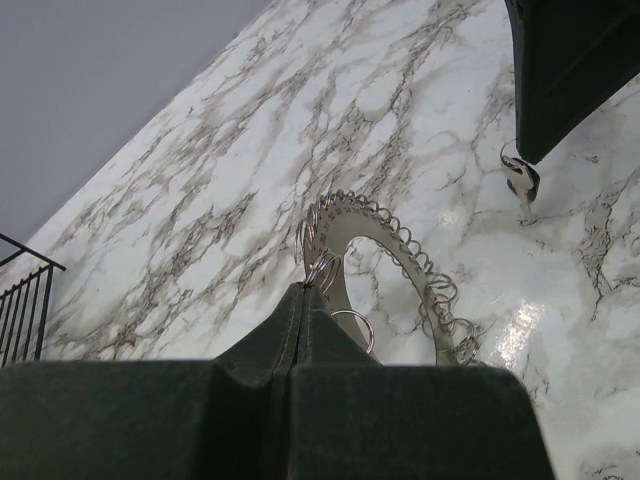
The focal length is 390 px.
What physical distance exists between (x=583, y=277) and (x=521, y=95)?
12.2cm

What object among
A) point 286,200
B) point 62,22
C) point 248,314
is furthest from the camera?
point 62,22

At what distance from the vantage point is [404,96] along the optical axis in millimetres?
409

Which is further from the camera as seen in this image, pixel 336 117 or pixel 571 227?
pixel 336 117

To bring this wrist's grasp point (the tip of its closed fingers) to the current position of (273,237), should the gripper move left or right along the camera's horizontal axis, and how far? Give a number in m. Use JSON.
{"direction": "left", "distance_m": 0.040}

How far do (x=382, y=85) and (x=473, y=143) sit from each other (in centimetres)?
14.6

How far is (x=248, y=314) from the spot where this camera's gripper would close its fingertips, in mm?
199

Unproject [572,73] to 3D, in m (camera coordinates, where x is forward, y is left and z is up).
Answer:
(0.194, -0.125, 0.086)

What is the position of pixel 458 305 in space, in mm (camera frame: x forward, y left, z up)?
(267, -93, -41)

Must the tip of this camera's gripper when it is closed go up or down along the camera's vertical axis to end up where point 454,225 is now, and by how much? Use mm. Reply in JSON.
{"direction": "up", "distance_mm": 34}

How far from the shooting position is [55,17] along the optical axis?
1.653 feet

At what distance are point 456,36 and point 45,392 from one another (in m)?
0.497

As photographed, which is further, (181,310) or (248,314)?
(181,310)

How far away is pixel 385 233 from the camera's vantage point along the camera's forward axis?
238 millimetres

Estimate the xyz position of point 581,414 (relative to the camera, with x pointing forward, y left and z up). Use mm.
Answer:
(208, -139, -91)

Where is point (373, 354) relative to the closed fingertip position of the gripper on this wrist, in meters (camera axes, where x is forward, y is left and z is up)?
(0.116, -0.041, -0.055)

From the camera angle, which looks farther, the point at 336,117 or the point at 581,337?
the point at 336,117

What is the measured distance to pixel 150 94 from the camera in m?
0.625

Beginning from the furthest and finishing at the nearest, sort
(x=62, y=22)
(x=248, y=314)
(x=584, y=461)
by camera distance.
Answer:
(x=62, y=22) > (x=248, y=314) > (x=584, y=461)

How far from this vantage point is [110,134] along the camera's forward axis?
0.607 m

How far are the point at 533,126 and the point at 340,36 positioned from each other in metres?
0.398

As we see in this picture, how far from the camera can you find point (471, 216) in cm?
30.0

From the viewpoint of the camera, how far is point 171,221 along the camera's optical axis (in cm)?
45.5

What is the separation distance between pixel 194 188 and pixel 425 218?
0.289 metres

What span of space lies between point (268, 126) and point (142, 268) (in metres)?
0.222

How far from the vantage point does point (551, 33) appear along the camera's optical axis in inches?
7.45

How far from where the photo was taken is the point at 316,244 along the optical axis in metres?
0.175
